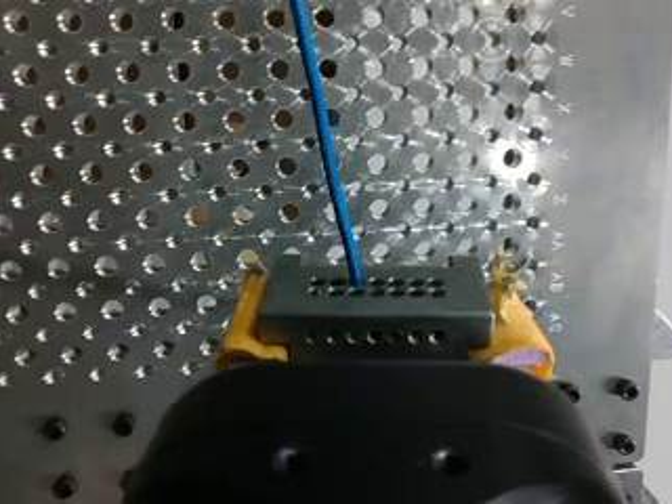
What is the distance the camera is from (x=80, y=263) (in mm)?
281

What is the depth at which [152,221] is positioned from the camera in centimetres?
28.0

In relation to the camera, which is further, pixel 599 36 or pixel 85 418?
pixel 85 418

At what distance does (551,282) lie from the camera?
0.294 m

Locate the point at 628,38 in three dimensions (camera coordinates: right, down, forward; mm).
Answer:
(128, -93, 270)

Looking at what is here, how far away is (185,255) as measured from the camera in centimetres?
28.2

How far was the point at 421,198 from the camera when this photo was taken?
28.2 cm

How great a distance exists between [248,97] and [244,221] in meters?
0.053

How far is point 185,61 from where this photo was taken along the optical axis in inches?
10.40

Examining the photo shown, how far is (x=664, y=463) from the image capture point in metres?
0.359

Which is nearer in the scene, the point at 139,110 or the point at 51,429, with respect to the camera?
the point at 139,110

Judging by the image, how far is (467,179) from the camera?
0.281m

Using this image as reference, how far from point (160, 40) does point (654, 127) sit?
0.218 metres

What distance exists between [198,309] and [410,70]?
0.141 m

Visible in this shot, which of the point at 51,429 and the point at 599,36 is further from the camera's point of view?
the point at 51,429

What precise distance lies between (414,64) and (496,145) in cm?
5.1

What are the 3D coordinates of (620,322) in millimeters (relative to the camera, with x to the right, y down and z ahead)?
(139, 34, 300)
